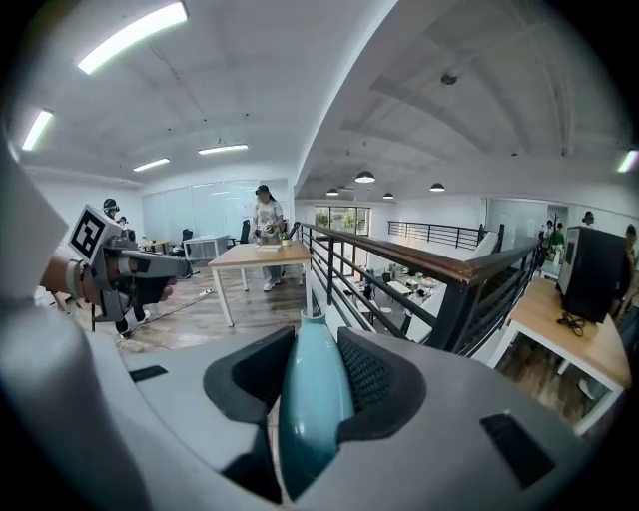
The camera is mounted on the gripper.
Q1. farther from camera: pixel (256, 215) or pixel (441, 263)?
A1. pixel (256, 215)

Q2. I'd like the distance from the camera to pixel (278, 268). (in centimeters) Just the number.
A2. 250

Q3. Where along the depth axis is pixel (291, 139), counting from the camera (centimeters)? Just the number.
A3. 379

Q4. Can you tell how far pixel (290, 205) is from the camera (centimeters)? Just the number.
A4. 464

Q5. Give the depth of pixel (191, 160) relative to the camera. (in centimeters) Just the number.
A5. 340

